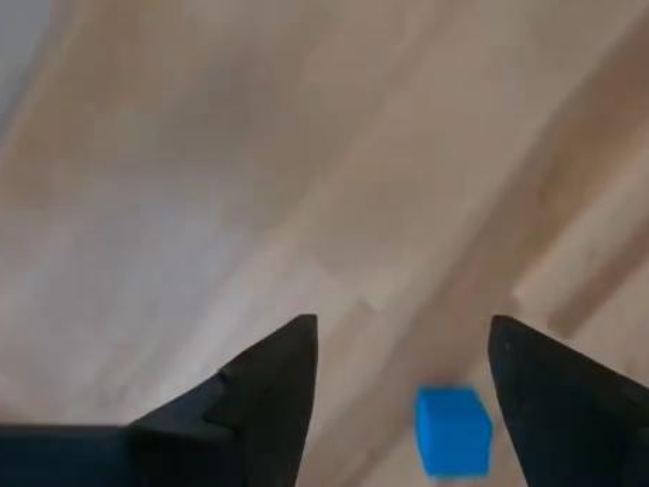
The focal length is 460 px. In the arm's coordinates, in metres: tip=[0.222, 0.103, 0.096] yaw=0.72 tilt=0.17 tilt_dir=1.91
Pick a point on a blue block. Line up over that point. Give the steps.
Blue block: pixel (453, 418)
Going straight down, the gripper lands at: (377, 253)
Offset right in the picture ≈ 0.034 m
Offset up in the picture ≈ -0.076 m
Picture right, in the arm's axes = (cos(yaw), sin(yaw)) = (cos(0.72), sin(0.72)) = (0.752, 0.659)
Picture up, in the arm's axes = (-sin(yaw), cos(yaw)) = (-0.659, 0.752)
Move = offset right × picture right + offset up × picture up = 0.034 × (0.752, 0.659) + (-0.076) × (-0.659, 0.752) = (0.076, -0.035) m
Goal = tip + move = (0.222, 0.103) + (0.076, -0.035) = (0.298, 0.068) m
Distance to move = √(0.076² + (-0.035)²) = 0.084 m
Lined up already (within 0.02 m)? 0.084 ≥ 0.02, so no
